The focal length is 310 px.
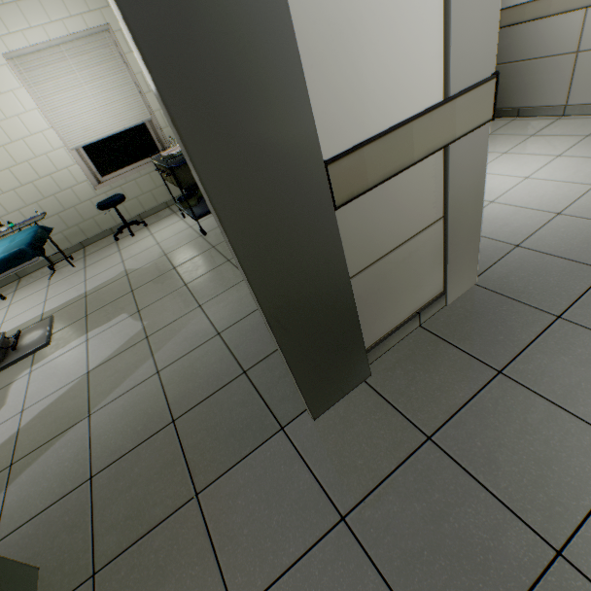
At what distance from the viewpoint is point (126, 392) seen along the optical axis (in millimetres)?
2169

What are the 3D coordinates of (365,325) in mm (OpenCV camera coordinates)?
(369, 155, 1634)

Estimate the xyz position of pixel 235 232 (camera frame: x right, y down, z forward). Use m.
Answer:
(-0.19, -0.19, 0.96)

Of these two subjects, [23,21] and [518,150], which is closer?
[518,150]

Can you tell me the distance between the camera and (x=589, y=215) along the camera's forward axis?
2.21 meters

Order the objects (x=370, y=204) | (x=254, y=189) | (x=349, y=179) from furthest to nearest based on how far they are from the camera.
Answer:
(x=370, y=204) > (x=349, y=179) > (x=254, y=189)

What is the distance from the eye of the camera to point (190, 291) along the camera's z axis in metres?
3.01

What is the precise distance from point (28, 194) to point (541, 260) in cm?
612

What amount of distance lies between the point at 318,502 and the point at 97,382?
1908mm

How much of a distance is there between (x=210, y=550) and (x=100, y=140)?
5.56 metres

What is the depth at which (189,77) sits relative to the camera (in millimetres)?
744

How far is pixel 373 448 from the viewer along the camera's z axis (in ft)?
4.65

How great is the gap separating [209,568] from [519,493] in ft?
4.05

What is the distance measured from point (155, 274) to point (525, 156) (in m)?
4.11

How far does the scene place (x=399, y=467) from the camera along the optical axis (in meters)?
1.33

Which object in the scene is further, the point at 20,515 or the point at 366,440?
the point at 20,515

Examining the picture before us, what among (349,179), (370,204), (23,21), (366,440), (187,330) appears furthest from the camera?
(23,21)

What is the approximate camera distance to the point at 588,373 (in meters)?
1.40

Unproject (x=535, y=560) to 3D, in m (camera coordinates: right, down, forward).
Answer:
(0.78, 0.86, 1.01)

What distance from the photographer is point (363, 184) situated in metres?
1.19

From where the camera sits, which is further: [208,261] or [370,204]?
[208,261]

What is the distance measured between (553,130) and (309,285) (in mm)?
3968

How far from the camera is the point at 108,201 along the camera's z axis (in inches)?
178
